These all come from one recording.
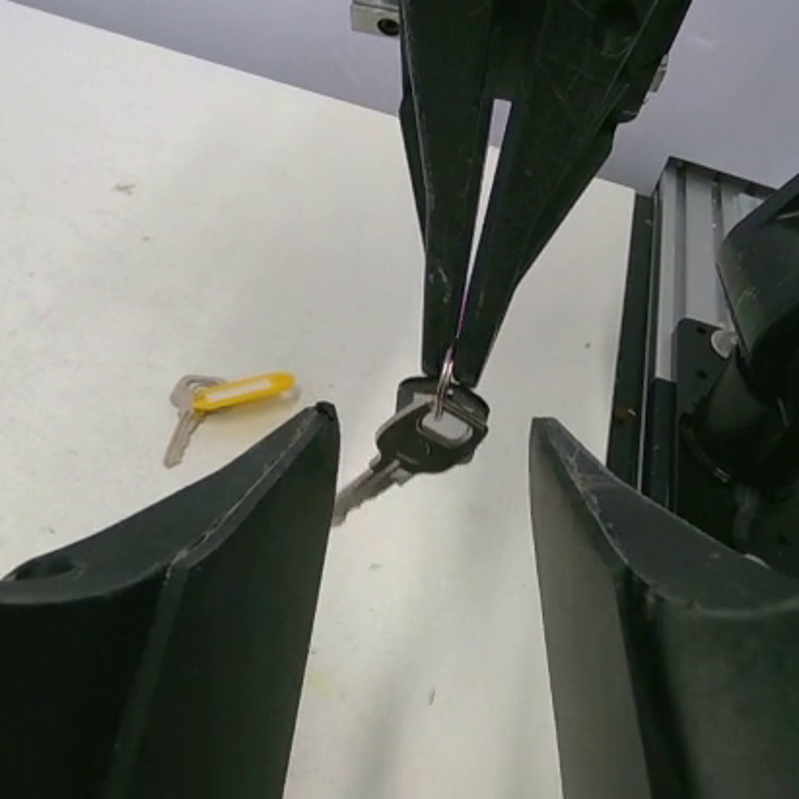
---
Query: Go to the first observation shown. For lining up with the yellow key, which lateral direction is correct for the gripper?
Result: left
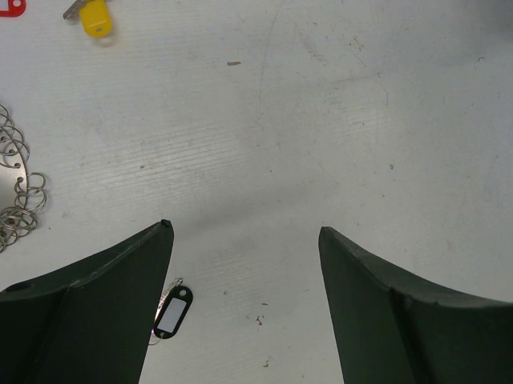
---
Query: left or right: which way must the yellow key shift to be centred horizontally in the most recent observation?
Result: right
